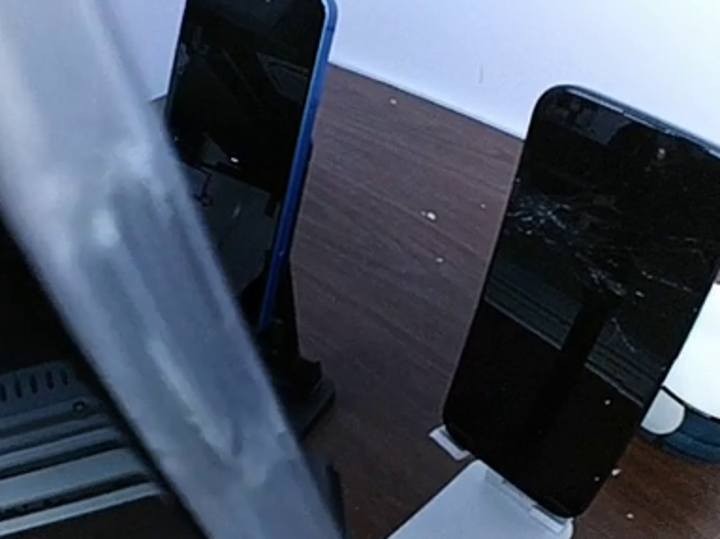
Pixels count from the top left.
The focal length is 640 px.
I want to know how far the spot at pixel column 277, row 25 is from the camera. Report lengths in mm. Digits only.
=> 228
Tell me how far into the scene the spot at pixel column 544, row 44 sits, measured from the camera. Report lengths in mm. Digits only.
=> 582
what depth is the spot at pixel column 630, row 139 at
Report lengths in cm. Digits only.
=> 16.8
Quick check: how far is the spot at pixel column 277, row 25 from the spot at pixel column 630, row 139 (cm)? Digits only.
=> 13.5
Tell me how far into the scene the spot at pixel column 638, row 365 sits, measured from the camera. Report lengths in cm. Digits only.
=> 18.3
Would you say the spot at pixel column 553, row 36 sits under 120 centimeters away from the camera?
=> Yes
